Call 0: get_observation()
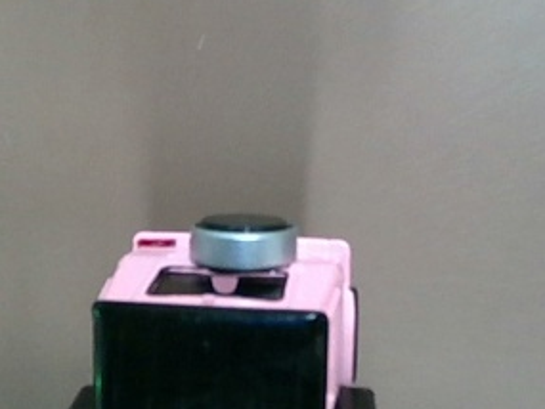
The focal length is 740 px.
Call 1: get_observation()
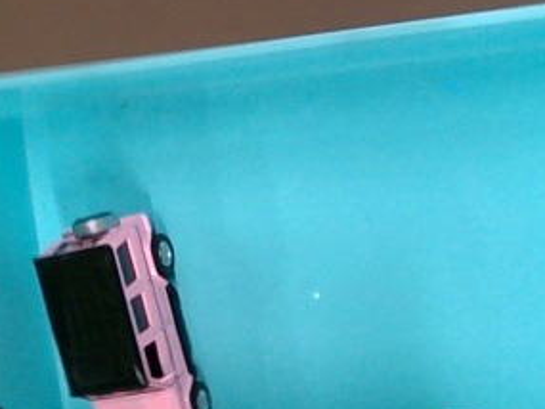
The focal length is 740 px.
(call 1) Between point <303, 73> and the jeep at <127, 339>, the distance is 15.0cm.
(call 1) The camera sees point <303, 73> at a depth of 35.0cm.
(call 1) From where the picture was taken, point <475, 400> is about 36.6cm away.
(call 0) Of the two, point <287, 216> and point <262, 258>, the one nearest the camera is point <262, 258>.
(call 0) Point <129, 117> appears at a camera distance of 25.9cm.
